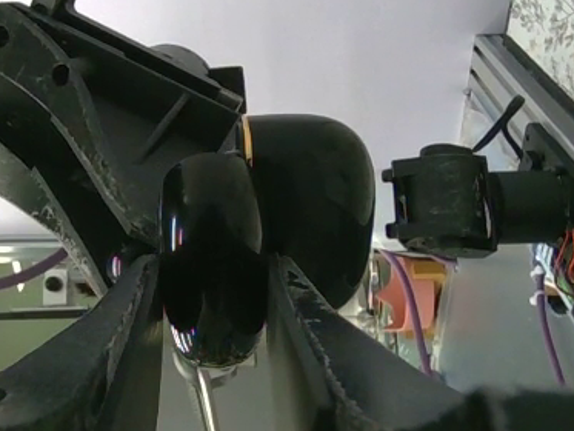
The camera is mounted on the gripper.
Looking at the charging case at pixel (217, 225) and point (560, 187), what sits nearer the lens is the charging case at pixel (217, 225).
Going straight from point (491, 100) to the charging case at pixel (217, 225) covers 28.0in.
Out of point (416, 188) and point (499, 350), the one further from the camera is point (499, 350).
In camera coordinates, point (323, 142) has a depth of 5.8in.
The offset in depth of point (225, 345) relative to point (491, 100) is -25.5in.
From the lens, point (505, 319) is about 29.8in away.
